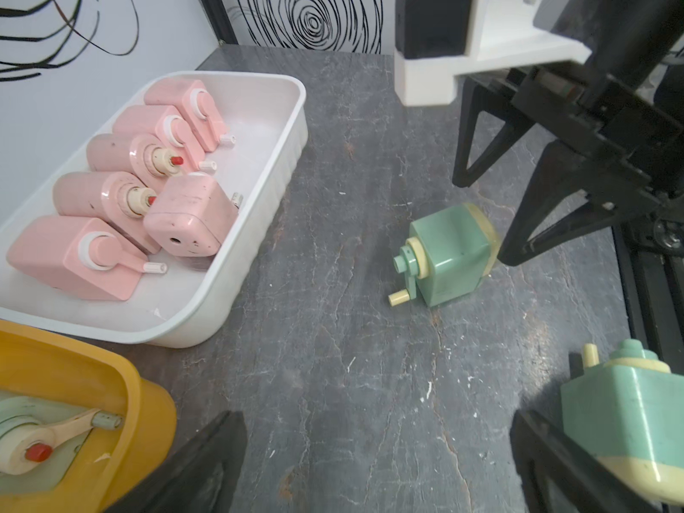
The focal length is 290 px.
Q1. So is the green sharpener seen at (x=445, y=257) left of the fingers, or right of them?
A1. right

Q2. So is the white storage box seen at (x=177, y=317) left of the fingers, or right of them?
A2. left

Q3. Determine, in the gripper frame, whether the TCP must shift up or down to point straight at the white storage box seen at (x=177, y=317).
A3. down

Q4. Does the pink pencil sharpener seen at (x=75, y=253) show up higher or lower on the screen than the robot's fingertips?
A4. higher

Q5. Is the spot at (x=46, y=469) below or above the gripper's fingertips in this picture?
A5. below

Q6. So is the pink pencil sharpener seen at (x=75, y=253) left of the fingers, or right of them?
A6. left

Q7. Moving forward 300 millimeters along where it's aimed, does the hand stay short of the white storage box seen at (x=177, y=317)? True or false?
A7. false

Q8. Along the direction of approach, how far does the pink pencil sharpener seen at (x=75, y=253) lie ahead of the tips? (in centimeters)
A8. around 17 centimeters

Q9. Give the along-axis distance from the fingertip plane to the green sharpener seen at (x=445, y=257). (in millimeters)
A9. around 144 millimeters

